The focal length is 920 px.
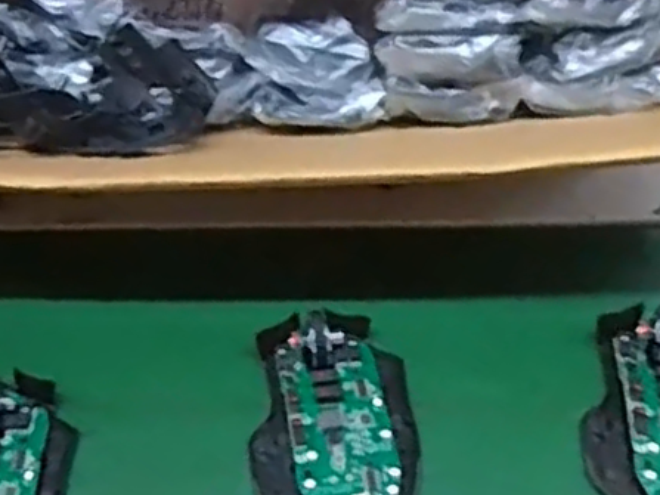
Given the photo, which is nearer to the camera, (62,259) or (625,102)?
(625,102)

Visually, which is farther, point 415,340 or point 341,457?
point 415,340

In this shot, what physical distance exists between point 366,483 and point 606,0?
0.266m

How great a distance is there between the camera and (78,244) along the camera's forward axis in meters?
0.605

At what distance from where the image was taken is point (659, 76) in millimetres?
478

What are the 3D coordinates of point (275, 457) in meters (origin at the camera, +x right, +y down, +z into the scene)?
(-0.026, 0.094, 0.428)

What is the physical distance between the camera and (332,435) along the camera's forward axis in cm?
42.9

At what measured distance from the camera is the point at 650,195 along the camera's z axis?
0.540m

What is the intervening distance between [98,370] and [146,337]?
3.2cm

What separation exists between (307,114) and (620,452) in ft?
0.738

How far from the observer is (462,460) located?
1.402ft

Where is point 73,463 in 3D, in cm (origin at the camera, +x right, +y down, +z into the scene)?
(-11.9, 9.9, 42.9)

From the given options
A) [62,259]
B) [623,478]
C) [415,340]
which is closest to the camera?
[623,478]

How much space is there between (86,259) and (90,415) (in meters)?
0.192

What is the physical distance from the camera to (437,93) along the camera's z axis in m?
0.496

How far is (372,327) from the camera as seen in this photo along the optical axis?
1.548 feet

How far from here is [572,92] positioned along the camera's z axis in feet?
1.597

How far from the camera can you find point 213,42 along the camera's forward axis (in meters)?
0.497

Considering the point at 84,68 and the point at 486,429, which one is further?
the point at 84,68

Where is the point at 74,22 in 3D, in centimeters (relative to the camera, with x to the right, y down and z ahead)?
(-13.9, -12.2, 48.5)

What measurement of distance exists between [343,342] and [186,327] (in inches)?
3.59

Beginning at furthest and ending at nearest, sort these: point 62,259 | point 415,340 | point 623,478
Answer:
point 62,259 → point 415,340 → point 623,478

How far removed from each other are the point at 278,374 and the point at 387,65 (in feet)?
0.578
